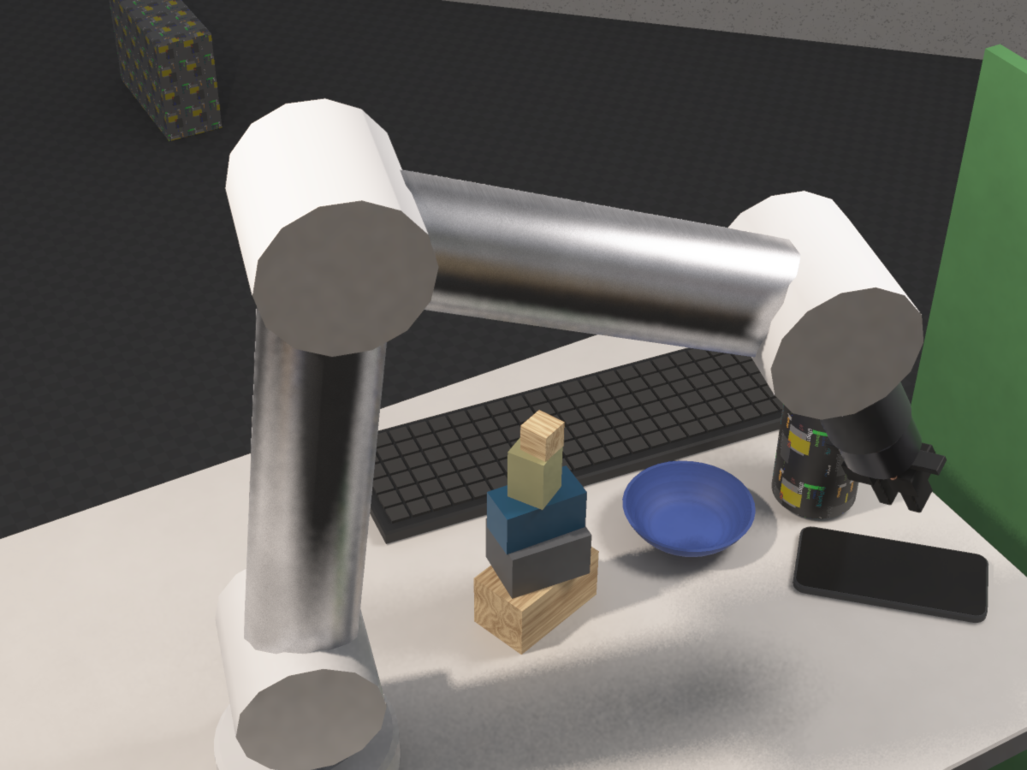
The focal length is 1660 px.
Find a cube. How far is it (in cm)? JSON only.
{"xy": [542, 435], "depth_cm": 121.7}
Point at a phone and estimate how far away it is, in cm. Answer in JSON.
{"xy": [892, 574], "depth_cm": 137.4}
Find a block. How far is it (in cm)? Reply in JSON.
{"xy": [533, 476], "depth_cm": 123.9}
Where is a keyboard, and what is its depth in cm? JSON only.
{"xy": [599, 434], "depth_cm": 149.5}
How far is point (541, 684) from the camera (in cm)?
129.0
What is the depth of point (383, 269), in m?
0.903
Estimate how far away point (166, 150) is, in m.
3.542
